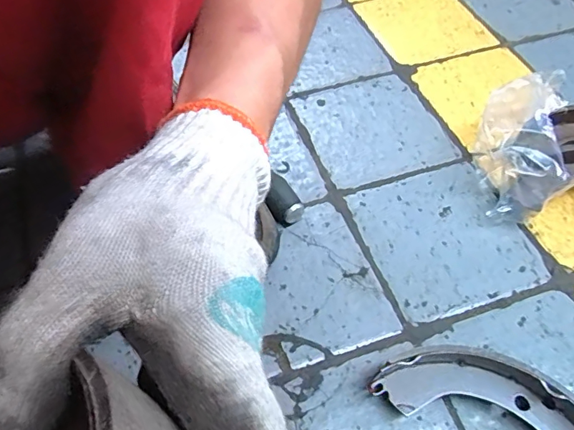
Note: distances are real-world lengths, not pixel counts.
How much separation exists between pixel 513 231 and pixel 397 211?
10.9 cm

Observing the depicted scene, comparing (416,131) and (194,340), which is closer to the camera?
(194,340)

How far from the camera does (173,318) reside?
0.141 m

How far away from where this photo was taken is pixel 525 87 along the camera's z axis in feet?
1.582

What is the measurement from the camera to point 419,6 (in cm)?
67.4

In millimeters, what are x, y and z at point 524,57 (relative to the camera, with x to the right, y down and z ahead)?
(296, -199, 621)

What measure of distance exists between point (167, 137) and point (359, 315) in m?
0.271

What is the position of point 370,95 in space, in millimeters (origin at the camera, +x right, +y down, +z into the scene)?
(97, -142, 568)

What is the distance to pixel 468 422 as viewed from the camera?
364mm

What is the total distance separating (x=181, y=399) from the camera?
0.446 feet

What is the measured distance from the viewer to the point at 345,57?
23.52 inches

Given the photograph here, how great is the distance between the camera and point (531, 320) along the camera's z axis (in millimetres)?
415

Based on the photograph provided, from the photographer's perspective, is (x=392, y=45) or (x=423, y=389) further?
(x=392, y=45)

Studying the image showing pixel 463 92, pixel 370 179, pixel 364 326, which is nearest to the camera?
pixel 364 326

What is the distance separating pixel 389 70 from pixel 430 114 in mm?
85

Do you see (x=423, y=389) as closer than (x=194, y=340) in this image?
No

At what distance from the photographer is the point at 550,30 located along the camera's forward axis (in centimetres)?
66.0

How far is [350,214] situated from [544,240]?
0.183m

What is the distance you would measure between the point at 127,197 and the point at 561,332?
394 millimetres

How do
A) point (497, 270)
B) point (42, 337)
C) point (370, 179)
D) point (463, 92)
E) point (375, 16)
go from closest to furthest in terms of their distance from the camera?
1. point (42, 337)
2. point (497, 270)
3. point (370, 179)
4. point (463, 92)
5. point (375, 16)

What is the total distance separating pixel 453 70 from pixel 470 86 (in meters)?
0.031

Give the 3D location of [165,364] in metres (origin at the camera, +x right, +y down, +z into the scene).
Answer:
(-0.038, 0.046, 0.140)

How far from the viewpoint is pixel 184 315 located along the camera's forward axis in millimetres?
141
